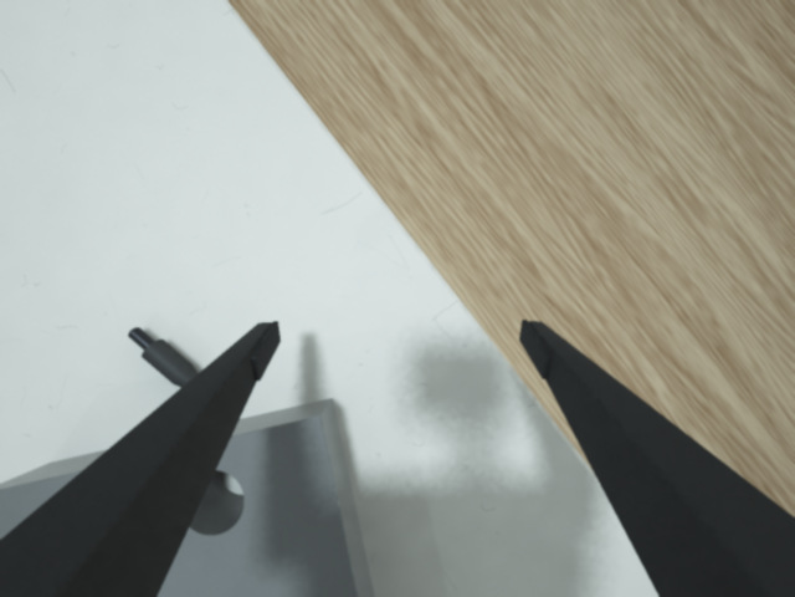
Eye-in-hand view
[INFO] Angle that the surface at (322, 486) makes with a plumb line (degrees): 90
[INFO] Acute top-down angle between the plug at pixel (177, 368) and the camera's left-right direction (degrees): 40
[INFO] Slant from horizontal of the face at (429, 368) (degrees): 0
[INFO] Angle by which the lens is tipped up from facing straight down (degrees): 3
